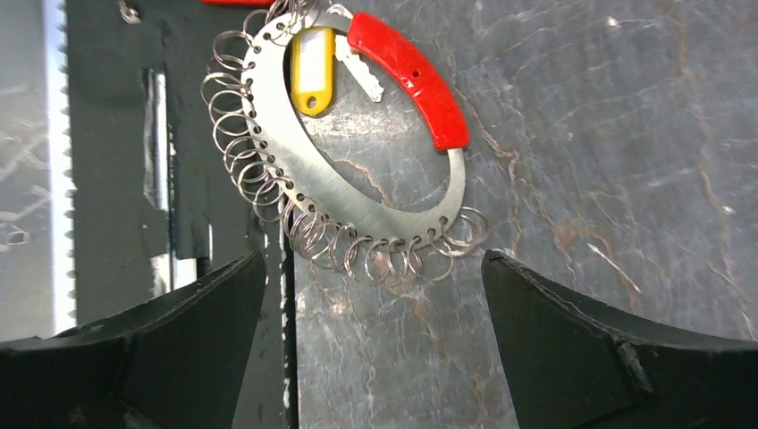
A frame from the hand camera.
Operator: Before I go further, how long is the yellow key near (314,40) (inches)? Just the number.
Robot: 1.7
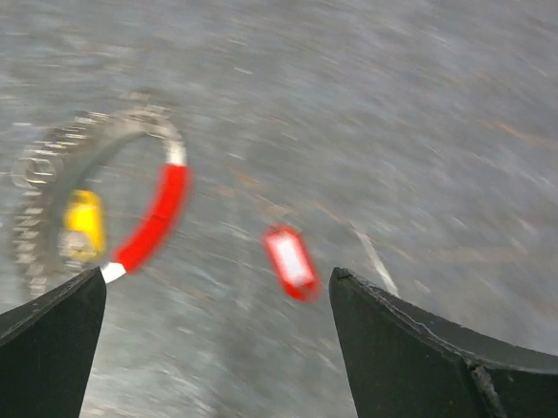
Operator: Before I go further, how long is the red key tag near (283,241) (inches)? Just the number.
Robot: 2.0
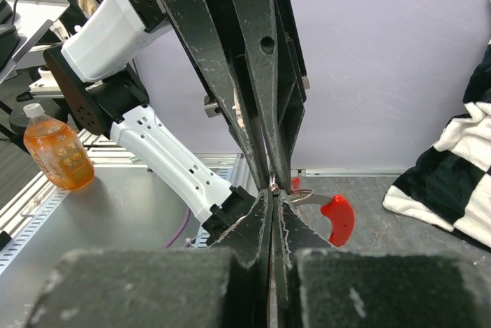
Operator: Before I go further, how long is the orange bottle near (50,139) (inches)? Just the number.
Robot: 8.0
